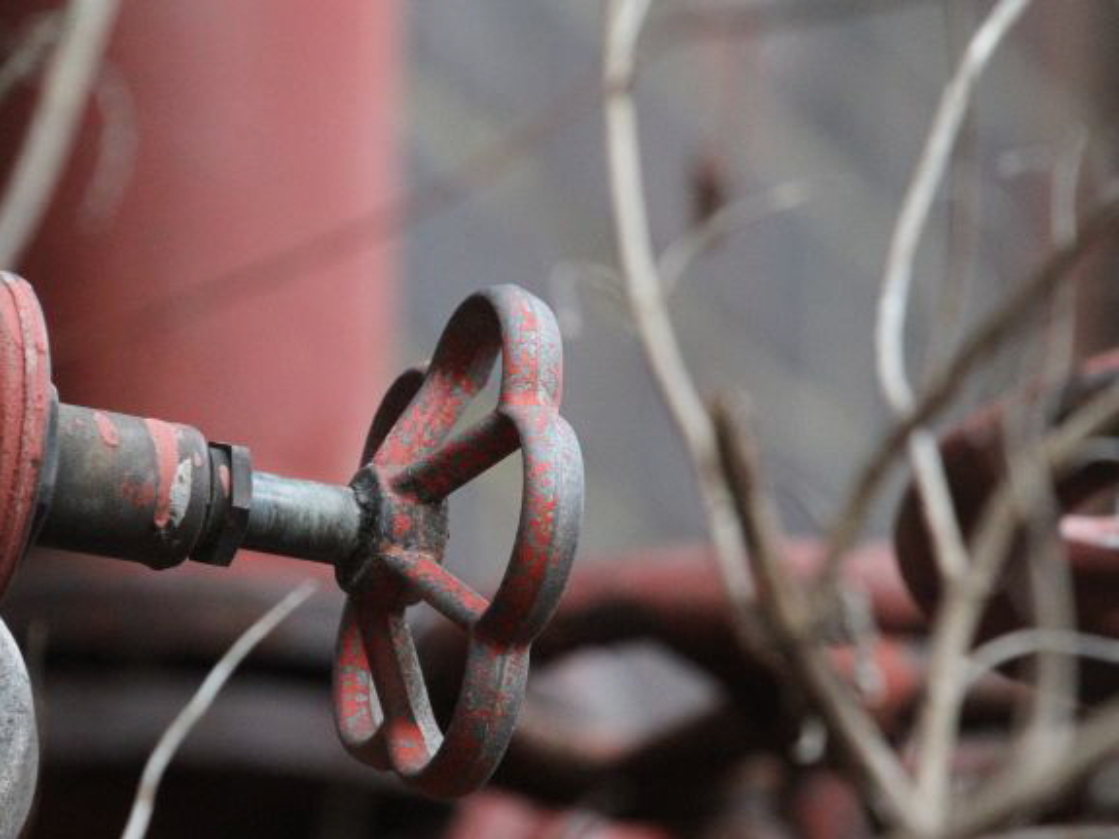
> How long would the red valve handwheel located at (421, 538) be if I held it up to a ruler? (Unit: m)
0.113 m.
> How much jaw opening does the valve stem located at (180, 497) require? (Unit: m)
0.032 m.
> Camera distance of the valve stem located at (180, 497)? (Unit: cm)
78.2 cm.
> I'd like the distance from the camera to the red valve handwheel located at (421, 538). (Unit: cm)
78.0 cm.
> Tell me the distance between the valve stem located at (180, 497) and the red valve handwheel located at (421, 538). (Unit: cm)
5.5 cm.
